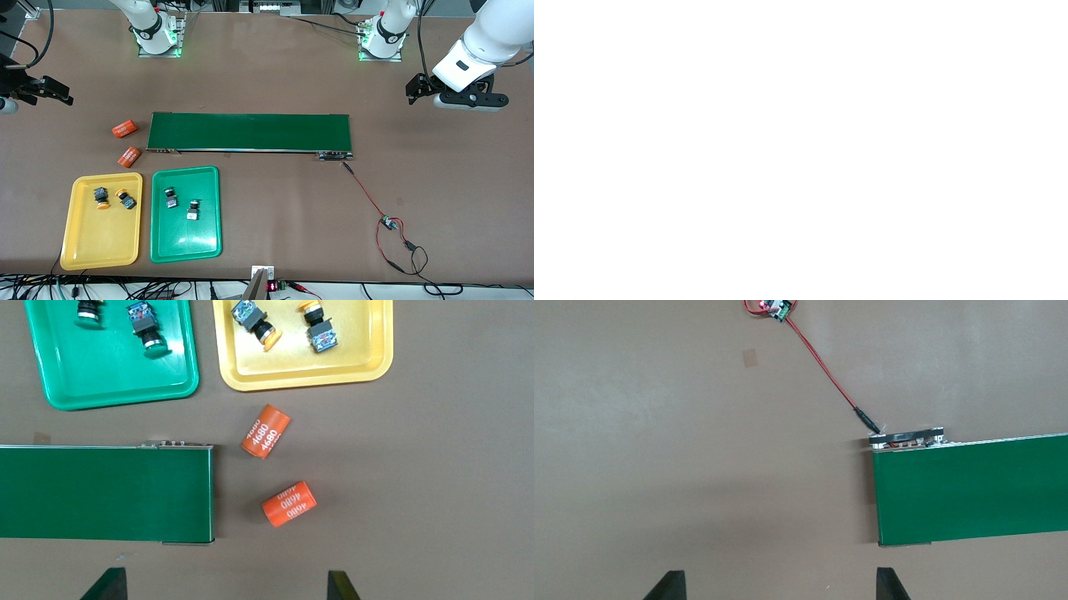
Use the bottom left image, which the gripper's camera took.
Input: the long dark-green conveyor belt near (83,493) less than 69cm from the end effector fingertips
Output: Yes.
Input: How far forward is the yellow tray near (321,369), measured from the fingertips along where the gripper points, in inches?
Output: About 15.8in.
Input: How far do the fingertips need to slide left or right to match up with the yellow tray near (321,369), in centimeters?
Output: Right: 12.5cm.
